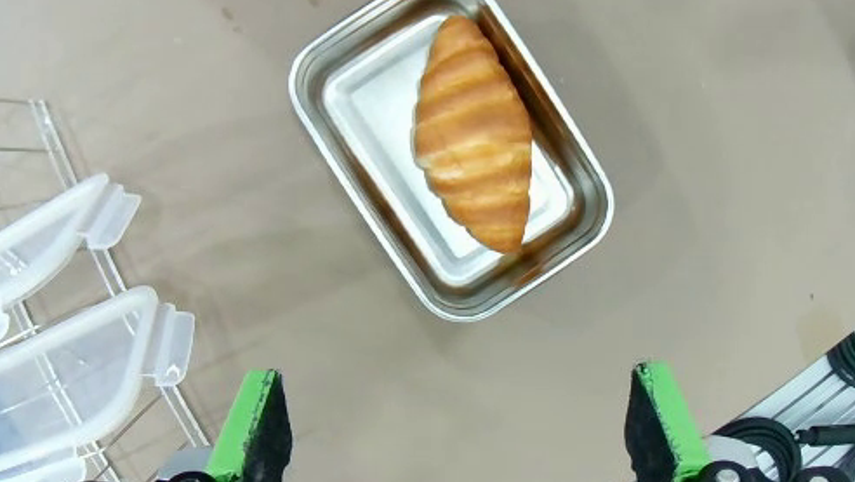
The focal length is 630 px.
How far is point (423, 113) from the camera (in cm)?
37.2
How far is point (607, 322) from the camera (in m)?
0.41
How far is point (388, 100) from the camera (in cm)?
39.8
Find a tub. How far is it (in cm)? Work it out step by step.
Position in the image: (303, 84)
Endpoints: (363, 8), (543, 283)
Size in the image = √((543 - 363)² + (283 - 8)²) = 329 px
Physical size ≈ 18.6 cm
Depth = focal length × physical size / size in the image = 630 × 18.6 / 329 = 35.6 cm
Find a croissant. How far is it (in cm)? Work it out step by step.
Position in the image: (473, 140)
Endpoints: (466, 230), (481, 32)
Size in the image = √((481 - 466)² + (230 - 32)²) = 199 px
Physical size ≈ 11.9 cm
Depth = focal length × physical size / size in the image = 630 × 11.9 / 199 = 37.7 cm
